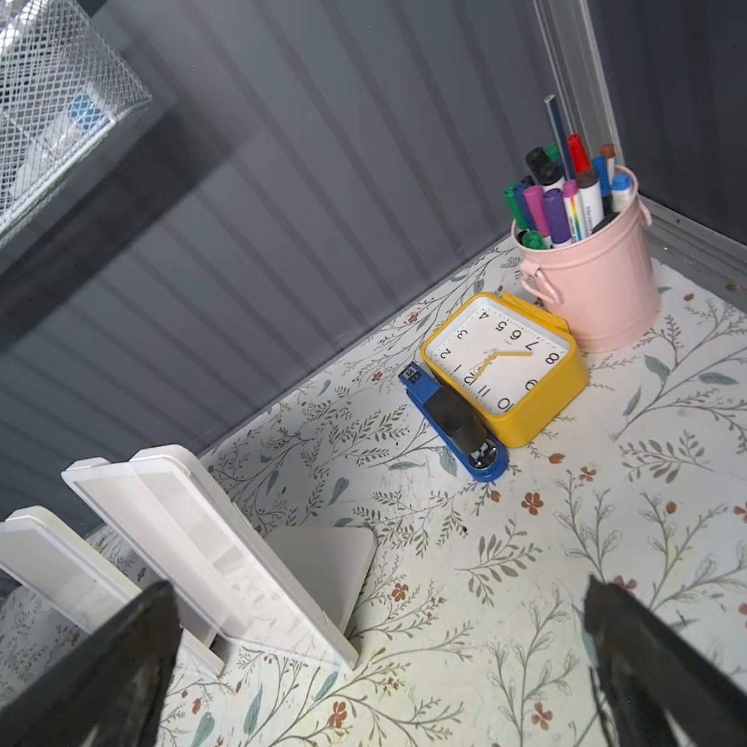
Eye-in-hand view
The horizontal offset in the image from the tool tip to the yellow clock near (507, 365) is 4.2 inches to the right.
The yellow clock near (507, 365) lies ahead of the gripper tips, along the gripper axis, by 11.3 inches.
